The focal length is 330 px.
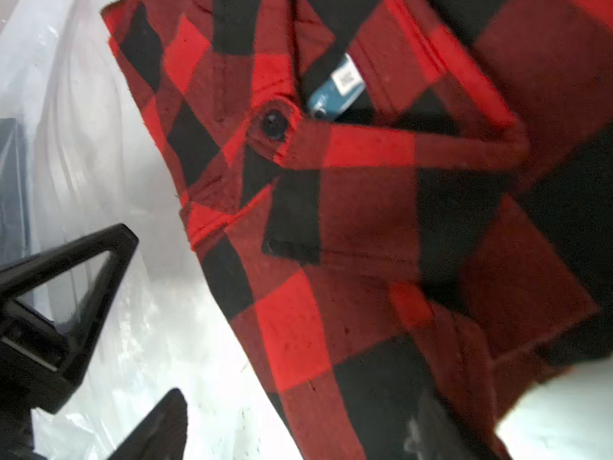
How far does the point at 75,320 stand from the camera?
6.67 inches

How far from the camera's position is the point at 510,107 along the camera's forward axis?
3.73 inches

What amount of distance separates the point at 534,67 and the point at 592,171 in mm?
30

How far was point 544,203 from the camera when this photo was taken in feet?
0.303

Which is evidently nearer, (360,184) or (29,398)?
(360,184)

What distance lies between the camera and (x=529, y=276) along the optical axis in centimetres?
9.7

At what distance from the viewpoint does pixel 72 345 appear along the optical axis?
16.4 centimetres

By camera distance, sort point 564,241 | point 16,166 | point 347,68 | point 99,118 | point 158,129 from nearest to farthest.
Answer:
point 564,241, point 347,68, point 158,129, point 99,118, point 16,166

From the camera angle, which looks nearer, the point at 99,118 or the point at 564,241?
the point at 564,241

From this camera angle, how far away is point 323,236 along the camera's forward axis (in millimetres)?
123

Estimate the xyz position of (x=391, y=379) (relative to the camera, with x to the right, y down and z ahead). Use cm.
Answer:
(2.9, 4.7, 11.6)

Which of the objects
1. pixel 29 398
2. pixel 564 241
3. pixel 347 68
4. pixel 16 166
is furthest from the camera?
pixel 16 166

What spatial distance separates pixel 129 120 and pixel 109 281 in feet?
0.581

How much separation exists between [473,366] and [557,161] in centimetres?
5.8

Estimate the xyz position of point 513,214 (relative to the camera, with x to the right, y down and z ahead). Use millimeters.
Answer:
(60, -4, 97)

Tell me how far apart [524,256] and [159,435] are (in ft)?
0.353

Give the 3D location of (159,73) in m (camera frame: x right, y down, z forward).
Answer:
(-0.090, -0.090, 0.196)

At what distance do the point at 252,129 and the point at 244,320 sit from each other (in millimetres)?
86

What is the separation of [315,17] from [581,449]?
18.3 cm

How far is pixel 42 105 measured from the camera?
0.426 m

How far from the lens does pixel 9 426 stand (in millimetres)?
130

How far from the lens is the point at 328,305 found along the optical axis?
131mm

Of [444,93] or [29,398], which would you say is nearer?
[444,93]
